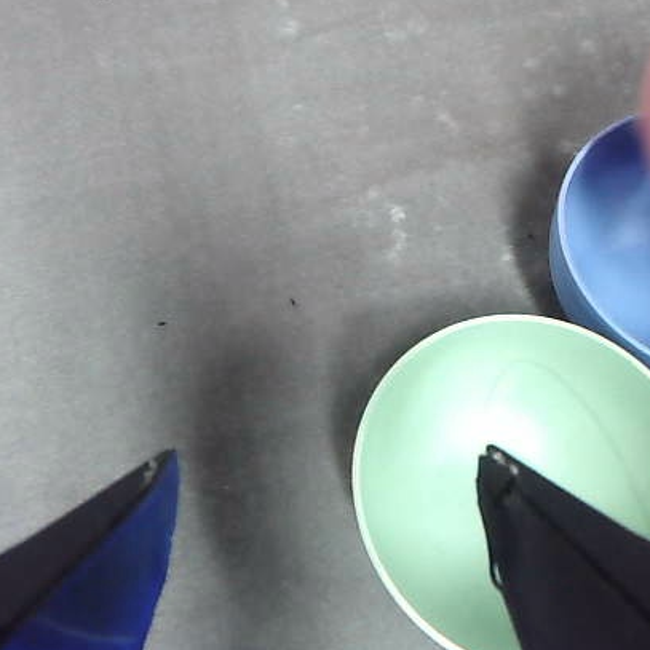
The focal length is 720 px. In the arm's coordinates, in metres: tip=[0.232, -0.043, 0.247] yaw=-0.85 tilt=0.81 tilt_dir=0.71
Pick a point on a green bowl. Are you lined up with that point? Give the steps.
Green bowl: pixel (511, 435)
Where the gripper would land, going straight down: (324, 602)
Offset right in the picture ≈ 0.097 m
Offset up in the picture ≈ 0.079 m
Picture right, in the arm's axes = (cos(yaw), sin(yaw)) = (cos(-0.85), sin(-0.85)) = (0.660, -0.751)
Picture up, in the arm's axes = (-sin(yaw), cos(yaw)) = (0.751, 0.660)
Move = offset right × picture right + offset up × picture up = 0.097 × (0.660, -0.751) + 0.079 × (0.751, 0.660) = (0.123, -0.021) m
Target = tip + move = (0.232, -0.043) + (0.123, -0.021) = (0.355, -0.064) m
Distance to move = √(0.123² + (-0.021)²) = 0.125 m
Lined up (within 0.02 m)? 0.125 ≥ 0.02, so no
